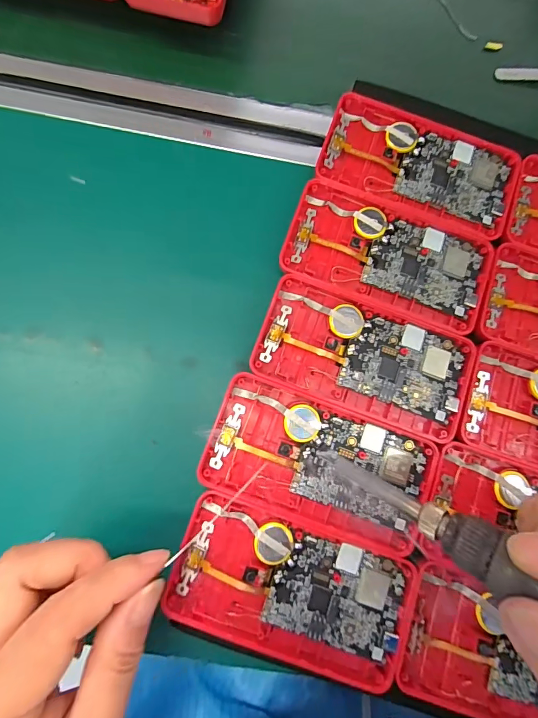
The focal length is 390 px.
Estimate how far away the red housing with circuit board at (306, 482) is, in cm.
20.9
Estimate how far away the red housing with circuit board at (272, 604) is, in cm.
19.8
